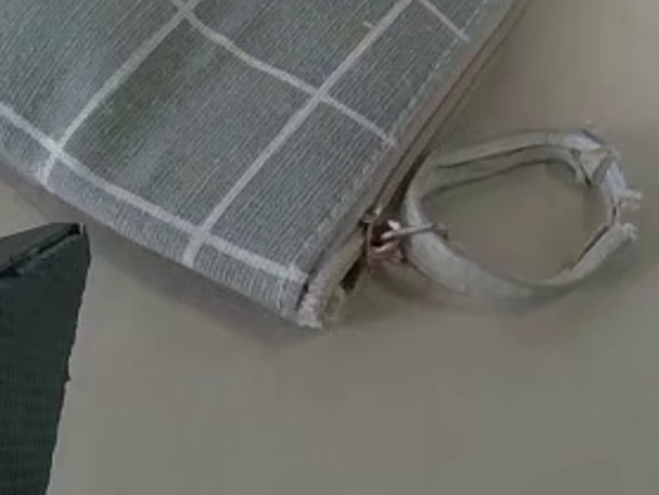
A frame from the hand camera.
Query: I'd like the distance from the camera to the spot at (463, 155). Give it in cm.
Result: Around 20.6 cm
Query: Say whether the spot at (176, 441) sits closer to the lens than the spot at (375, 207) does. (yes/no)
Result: Yes
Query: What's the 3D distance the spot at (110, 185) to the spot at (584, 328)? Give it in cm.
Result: Around 9.5 cm
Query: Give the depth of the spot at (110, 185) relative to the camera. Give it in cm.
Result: Around 17.2 cm
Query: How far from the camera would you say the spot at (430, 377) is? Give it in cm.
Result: Around 17.3 cm
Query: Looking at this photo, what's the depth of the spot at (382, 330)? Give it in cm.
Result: Around 17.8 cm
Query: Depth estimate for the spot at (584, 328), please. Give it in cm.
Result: Around 18.4 cm
